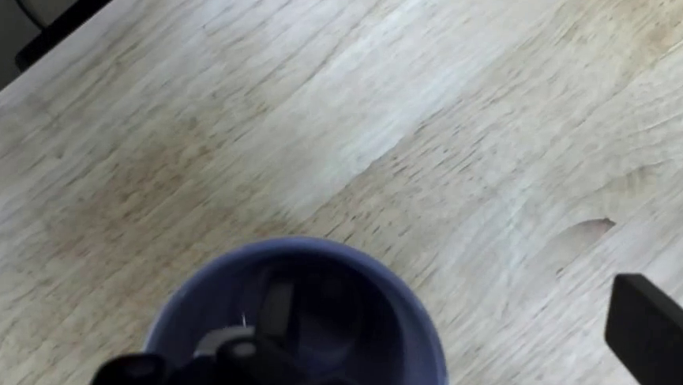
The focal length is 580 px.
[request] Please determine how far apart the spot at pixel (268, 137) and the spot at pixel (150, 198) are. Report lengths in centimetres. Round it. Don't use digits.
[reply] six centimetres
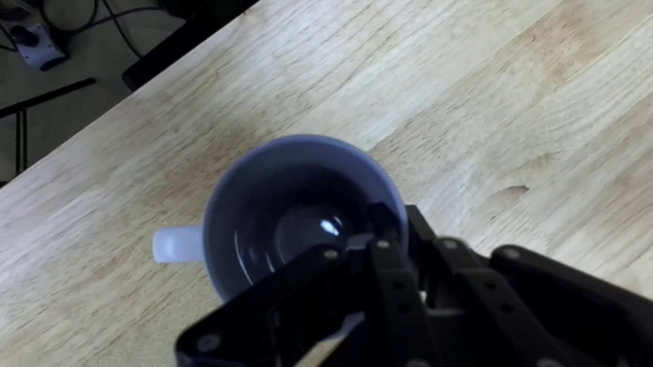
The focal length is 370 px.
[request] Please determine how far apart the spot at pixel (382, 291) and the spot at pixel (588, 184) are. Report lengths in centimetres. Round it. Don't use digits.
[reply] twenty-nine centimetres
